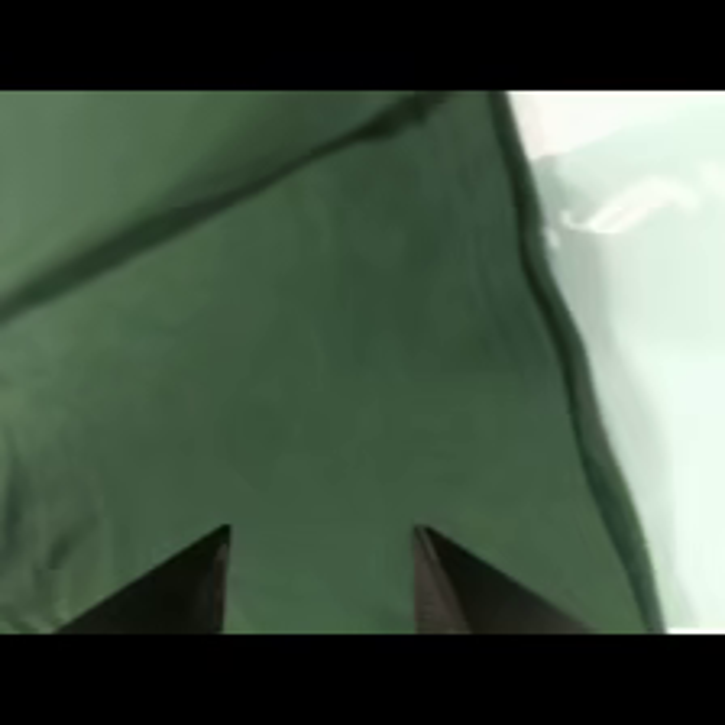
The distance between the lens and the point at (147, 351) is 308 millimeters.
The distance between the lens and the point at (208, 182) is 281 millimeters.
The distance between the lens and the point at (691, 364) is 197 millimeters.
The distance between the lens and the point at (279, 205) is 265 millimeters.
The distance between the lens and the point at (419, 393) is 249 millimeters.
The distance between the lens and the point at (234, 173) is 273 millimeters.
